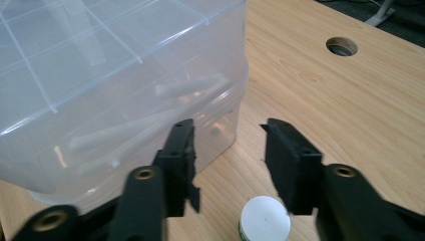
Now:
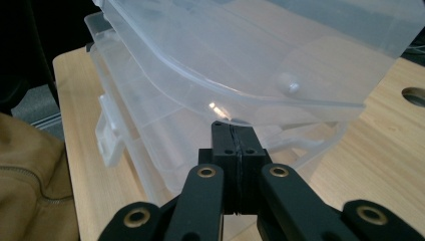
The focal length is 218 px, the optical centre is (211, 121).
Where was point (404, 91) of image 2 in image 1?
[329, 42]
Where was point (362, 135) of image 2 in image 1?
[287, 89]
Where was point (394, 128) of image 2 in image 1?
[316, 79]
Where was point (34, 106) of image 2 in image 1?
out of view
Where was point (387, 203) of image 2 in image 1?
hidden
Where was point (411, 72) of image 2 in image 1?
[336, 22]
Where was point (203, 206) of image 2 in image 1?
on the gripper
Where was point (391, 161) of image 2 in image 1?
[309, 111]
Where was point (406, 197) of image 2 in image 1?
[318, 142]
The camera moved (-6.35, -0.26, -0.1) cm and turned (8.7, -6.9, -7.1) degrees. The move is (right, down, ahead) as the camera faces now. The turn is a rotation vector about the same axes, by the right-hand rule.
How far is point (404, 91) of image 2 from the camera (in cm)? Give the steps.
Match in image 1: (329, 42)
Lens distortion: small
Without the rotation = (329, 42) rotated by (-8.7, 6.9, 7.1) degrees = (367, 90)
Shift in x = 367 - 404 = -37 px
Pixels from centre = 367 - 211 = 156 px
Depth = (focal length × move right - pixels from centre × move ahead) / shift = (218 × (-6.35) - 156 × (-0.1)) / (-37) = (-1384.3 - (-15.6)) / (-37) = -1368.7 / (-37) = 37.0 cm
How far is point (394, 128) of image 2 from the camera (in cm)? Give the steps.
Match in image 1: (316, 79)
Lens distortion: small
Without the rotation = (316, 79) rotated by (-8.7, 6.9, 7.1) degrees = (351, 126)
Shift in x = 351 - 394 = -43 px
Pixels from centre = 351 - 211 = 140 px
Depth = (focal length × move right - pixels from centre × move ahead) / shift = (218 × (-6.35) - 140 × (-0.1)) / (-43) = (-1384.3 - (-14)) / (-43) = -1370.3 / (-43) = 31.9 cm
